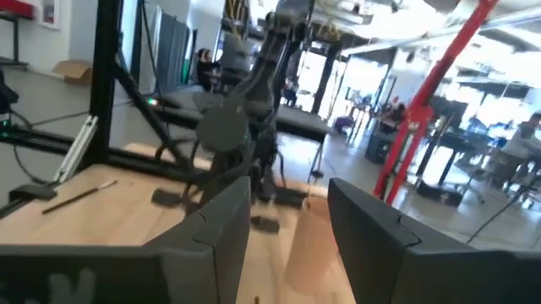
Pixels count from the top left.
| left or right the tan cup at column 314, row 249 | Right. |
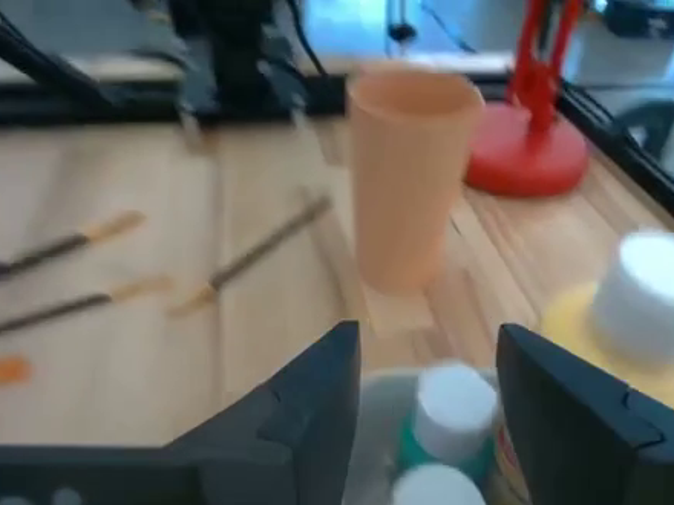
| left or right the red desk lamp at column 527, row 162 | Right. |
